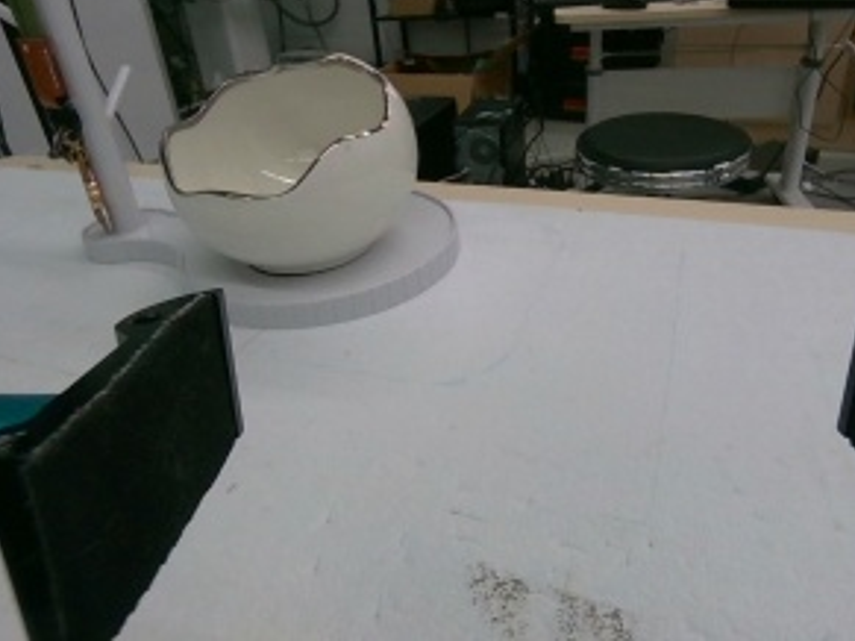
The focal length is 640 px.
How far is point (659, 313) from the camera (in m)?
0.321
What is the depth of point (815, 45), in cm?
154.4
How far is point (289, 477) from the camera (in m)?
0.240
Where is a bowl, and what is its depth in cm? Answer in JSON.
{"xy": [289, 160], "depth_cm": 38.9}
